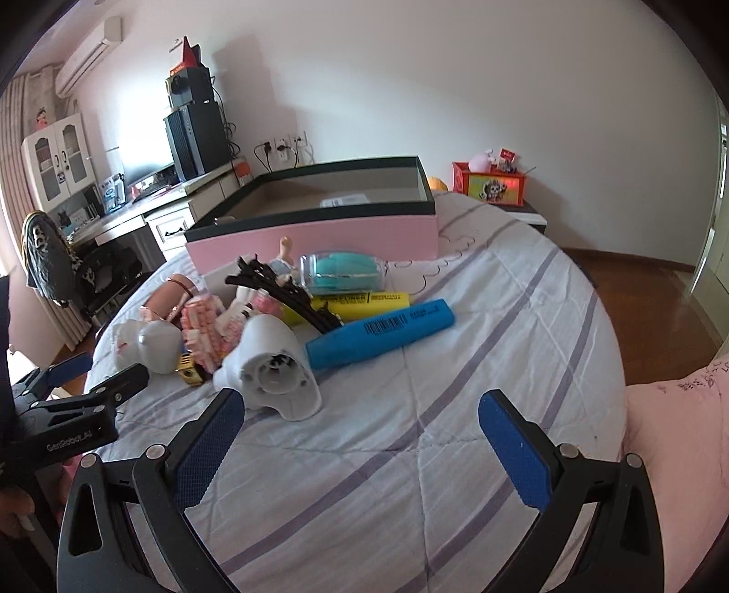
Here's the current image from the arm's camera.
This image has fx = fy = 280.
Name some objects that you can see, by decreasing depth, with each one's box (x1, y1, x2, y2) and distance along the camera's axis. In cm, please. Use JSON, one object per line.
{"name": "red toy box", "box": [453, 162, 526, 207], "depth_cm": 108.9}
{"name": "small yellow toy", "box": [428, 177, 448, 191], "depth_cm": 107.6}
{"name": "black computer tower", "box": [165, 102, 231, 181], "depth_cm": 96.5}
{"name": "pink box", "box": [185, 157, 439, 275], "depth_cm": 23.8}
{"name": "teal object in clear case", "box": [300, 252, 385, 295], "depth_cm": 21.2}
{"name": "yellow highlighter", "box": [283, 292, 410, 326], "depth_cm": 20.6}
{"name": "black branched plastic part", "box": [225, 256, 342, 334], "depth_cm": 18.8}
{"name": "blue highlighter", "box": [306, 299, 455, 370], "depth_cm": 17.6}
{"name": "small yellow toy", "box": [176, 352, 210, 387], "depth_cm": 17.3}
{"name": "white plastic part", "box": [213, 314, 322, 421], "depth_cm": 14.8}

